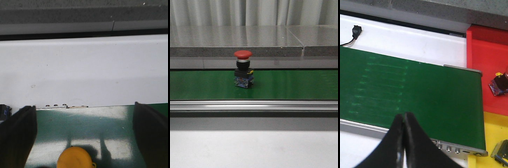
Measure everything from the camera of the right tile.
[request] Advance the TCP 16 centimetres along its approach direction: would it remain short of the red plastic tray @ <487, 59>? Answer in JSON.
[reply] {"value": true}
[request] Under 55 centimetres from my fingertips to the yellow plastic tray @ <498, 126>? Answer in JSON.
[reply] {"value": true}
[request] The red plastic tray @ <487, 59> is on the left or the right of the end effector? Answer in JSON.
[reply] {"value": "right"}
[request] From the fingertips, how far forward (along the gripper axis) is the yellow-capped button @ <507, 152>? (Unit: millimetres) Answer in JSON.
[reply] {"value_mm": 137}
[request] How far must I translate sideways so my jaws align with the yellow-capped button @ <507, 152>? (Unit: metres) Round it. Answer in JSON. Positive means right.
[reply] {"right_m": 0.17}
